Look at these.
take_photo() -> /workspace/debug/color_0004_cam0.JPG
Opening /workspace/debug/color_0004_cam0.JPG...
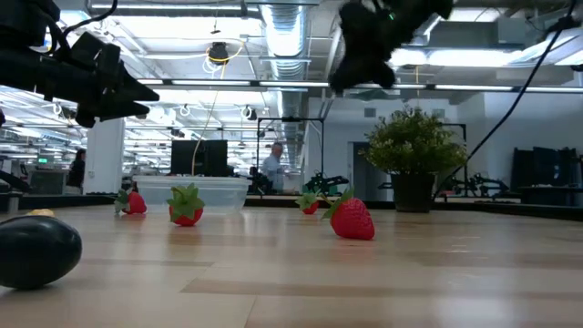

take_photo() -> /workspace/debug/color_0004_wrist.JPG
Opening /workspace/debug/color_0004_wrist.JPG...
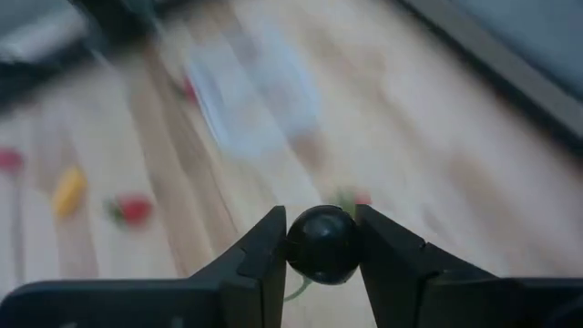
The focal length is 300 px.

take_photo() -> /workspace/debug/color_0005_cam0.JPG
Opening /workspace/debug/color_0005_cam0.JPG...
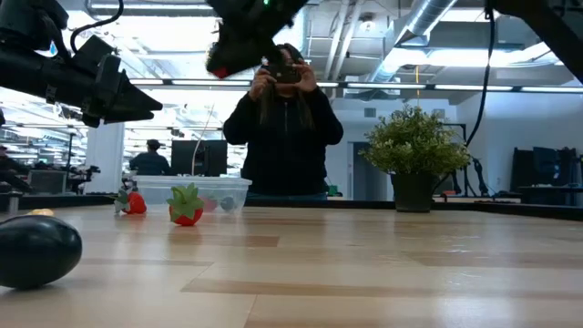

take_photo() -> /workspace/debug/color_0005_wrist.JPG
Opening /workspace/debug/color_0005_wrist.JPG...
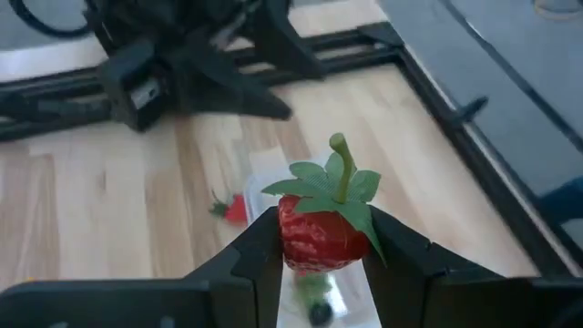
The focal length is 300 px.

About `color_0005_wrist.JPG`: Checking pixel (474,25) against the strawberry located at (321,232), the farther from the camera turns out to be pixel (474,25).
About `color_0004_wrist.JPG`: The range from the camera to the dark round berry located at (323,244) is 93 millimeters.
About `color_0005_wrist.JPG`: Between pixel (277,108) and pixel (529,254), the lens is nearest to pixel (277,108).
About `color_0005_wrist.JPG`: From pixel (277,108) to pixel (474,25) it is 2259 millimeters.
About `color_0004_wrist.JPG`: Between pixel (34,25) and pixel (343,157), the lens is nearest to pixel (343,157).
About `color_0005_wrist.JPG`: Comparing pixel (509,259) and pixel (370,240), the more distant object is pixel (509,259).
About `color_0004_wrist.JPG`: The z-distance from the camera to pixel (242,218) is 327 millimeters.
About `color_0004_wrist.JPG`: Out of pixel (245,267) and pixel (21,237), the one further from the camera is pixel (21,237).
